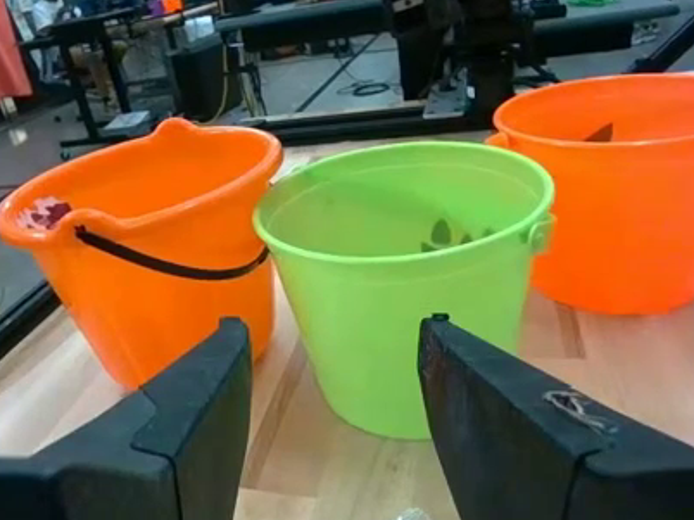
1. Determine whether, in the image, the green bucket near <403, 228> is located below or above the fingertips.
Above.
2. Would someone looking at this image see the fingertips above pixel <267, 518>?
Yes.
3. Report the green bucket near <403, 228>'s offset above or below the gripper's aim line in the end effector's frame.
6.0 cm down.
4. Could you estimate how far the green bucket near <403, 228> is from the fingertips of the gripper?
26.5 cm.
